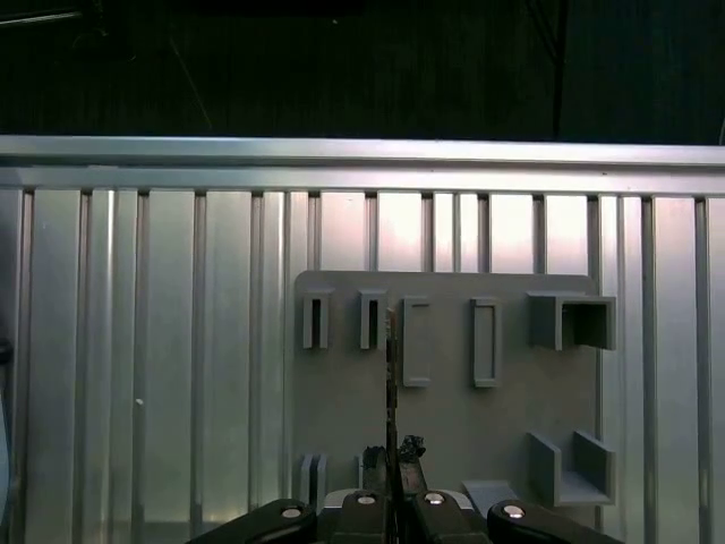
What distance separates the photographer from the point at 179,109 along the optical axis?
112.4 centimetres

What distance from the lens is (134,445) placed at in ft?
0.998

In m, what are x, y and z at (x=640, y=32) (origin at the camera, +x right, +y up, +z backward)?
(0.744, 0.654, -1.180)

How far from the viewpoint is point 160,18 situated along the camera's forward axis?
1.134 meters

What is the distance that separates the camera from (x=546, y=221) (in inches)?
12.48

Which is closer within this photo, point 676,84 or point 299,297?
point 299,297

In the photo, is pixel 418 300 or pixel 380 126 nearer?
pixel 418 300

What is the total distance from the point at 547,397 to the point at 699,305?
0.132m

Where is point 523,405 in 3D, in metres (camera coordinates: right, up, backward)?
(0.112, -0.087, -0.306)

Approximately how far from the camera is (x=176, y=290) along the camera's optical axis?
0.307 m

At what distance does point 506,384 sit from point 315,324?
0.450 ft

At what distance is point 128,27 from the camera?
1.127 metres

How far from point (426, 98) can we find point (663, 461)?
3.340 ft

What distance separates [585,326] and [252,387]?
227mm

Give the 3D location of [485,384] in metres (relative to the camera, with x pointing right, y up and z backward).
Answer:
(0.082, -0.070, -0.294)

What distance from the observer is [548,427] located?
306mm

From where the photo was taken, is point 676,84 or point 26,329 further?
point 676,84

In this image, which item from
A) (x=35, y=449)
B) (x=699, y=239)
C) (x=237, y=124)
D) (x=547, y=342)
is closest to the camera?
(x=547, y=342)

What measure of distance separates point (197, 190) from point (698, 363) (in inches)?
14.80

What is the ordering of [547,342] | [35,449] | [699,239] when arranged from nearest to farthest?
[547,342]
[35,449]
[699,239]

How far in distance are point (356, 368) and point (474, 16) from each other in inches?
46.33

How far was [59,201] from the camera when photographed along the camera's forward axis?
1.005 ft

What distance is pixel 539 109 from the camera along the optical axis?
1.148 meters
